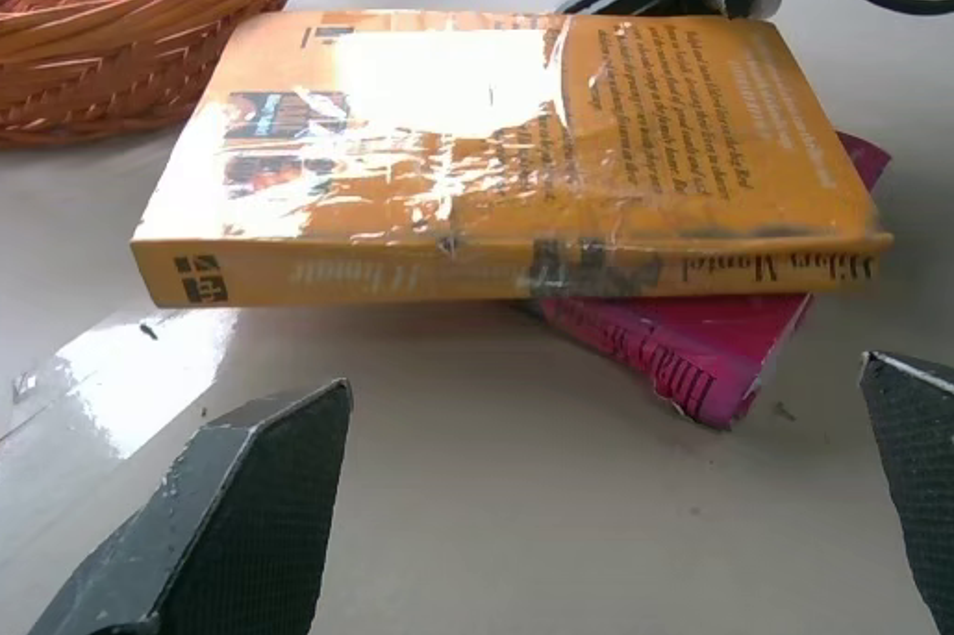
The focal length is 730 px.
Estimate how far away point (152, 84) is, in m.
0.30
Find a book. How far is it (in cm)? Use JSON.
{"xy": [367, 156], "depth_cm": 22.3}
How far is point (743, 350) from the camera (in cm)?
21.0
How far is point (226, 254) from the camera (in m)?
0.20
